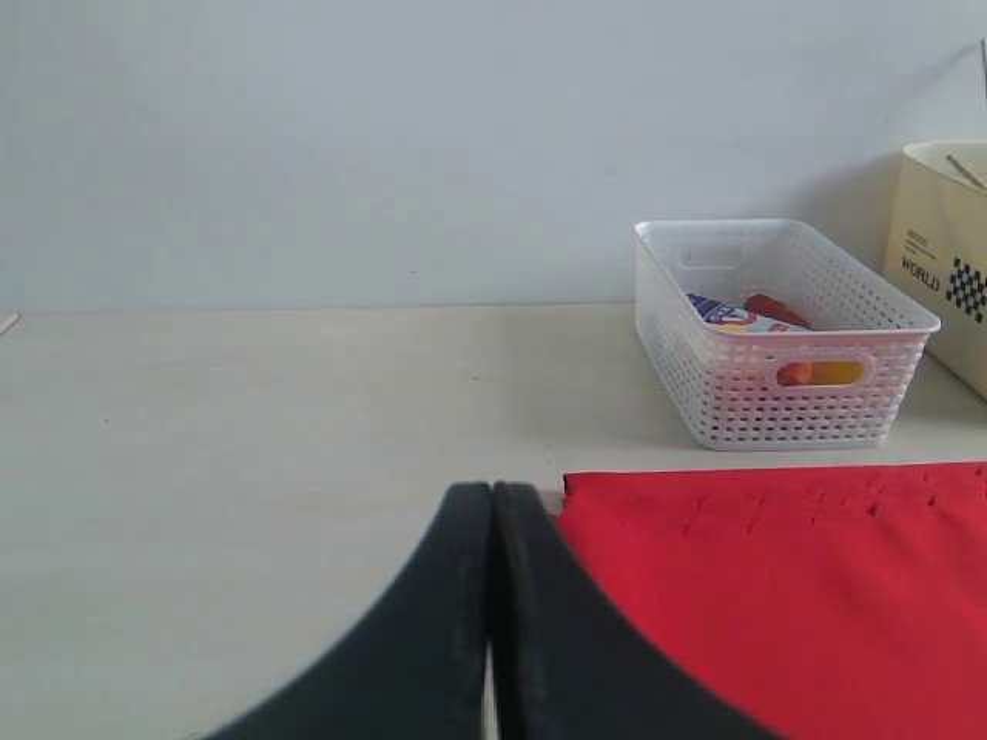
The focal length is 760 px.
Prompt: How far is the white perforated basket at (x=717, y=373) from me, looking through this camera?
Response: 45.3 centimetres

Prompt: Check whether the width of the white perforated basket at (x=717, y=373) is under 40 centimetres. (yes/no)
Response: yes

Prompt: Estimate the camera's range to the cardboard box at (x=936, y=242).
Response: 57.5 centimetres

